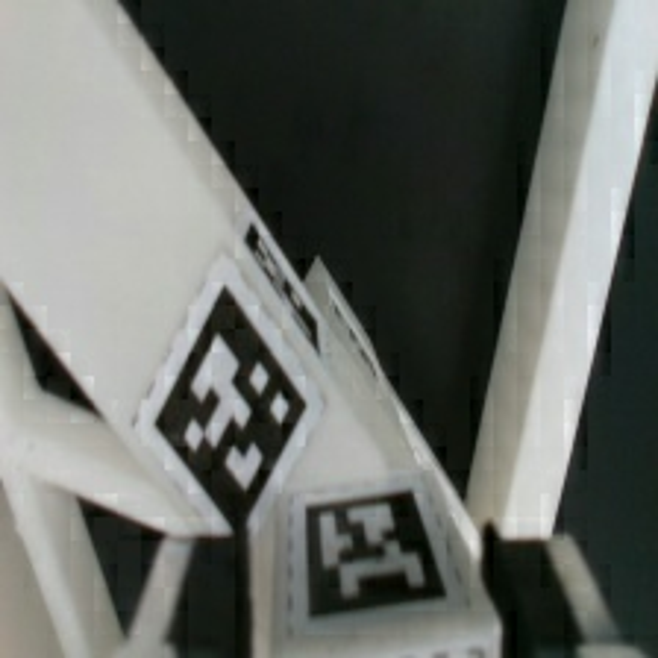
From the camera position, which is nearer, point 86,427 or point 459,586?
point 459,586

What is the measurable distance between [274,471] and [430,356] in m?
0.121

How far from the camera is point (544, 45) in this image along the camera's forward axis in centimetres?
18.2

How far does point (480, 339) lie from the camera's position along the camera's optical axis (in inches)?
7.75

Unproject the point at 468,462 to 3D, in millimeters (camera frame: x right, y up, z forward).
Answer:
(59, -34, 204)

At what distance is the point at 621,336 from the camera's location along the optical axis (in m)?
0.204

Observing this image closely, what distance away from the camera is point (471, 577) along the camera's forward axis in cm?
6.3

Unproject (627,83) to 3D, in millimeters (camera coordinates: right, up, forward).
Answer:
(101, 46, 159)

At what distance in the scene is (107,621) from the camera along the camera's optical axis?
0.347 feet

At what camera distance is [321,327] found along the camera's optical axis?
0.341 ft

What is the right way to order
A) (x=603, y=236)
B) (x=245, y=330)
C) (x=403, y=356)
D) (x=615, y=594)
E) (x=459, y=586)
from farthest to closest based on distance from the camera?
(x=615, y=594), (x=403, y=356), (x=603, y=236), (x=245, y=330), (x=459, y=586)

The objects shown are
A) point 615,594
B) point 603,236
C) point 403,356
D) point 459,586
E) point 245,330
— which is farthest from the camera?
point 615,594

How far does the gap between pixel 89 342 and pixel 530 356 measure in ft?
0.497

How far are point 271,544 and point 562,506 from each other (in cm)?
17.1

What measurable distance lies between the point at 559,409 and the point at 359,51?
0.106 metres

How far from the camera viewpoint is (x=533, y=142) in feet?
0.615

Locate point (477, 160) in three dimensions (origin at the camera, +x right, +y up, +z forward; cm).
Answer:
(5.7, 3.7, 18.6)

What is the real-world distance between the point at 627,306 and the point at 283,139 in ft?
0.502

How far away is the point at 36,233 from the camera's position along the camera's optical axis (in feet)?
0.251

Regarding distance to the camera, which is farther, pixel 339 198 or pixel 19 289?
pixel 339 198

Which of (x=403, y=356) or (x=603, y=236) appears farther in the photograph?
(x=403, y=356)

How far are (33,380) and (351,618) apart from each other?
0.254ft

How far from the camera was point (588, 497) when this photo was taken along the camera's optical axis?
0.213m
